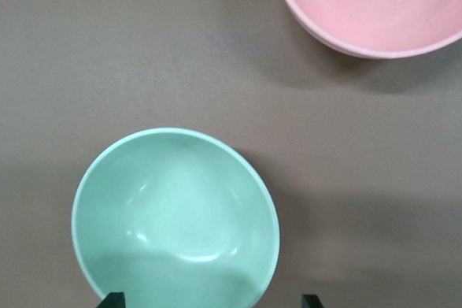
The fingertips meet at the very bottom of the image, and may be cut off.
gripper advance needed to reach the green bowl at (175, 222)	8.1 cm
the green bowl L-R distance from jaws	3.6 cm left
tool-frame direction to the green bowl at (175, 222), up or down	up
